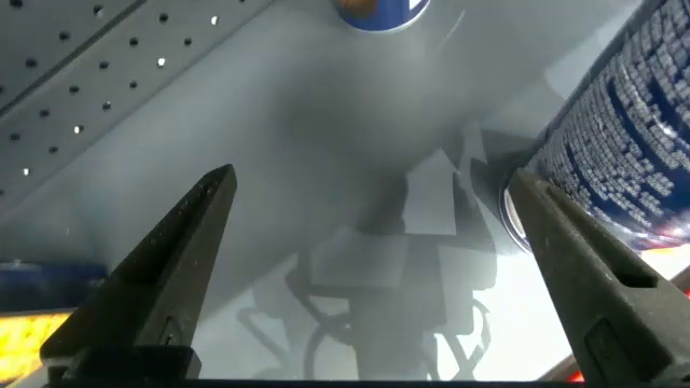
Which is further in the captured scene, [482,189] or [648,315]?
[482,189]

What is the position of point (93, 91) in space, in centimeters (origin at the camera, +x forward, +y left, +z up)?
(22.6, 15.9, 7.0)

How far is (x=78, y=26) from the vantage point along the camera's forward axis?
0.638 ft

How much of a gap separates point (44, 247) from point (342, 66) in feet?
0.737

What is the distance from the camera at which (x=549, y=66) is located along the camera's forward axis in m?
0.188

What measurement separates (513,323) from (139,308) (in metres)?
0.156

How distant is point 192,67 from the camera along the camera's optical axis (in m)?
0.241

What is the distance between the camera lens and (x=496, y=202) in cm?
18.1

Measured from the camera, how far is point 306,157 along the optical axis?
0.210 meters

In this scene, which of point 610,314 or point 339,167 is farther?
point 339,167

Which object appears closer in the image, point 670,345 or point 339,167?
point 670,345

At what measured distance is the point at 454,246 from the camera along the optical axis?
0.180m

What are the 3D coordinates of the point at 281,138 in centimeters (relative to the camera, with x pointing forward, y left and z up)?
(21.6, 3.7, 3.8)

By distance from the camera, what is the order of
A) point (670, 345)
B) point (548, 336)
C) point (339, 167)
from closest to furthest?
1. point (670, 345)
2. point (548, 336)
3. point (339, 167)

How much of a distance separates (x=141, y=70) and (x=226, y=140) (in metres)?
0.077

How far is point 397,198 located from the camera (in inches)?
7.58

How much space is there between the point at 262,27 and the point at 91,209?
0.163 m

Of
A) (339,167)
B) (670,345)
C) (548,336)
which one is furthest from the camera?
(339,167)

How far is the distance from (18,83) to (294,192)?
16.6 centimetres

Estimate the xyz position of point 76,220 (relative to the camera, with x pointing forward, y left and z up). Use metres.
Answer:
(0.230, 0.173, -0.013)

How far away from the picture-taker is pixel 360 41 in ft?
0.724

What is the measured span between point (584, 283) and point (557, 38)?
0.524ft

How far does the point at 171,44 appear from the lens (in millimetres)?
232
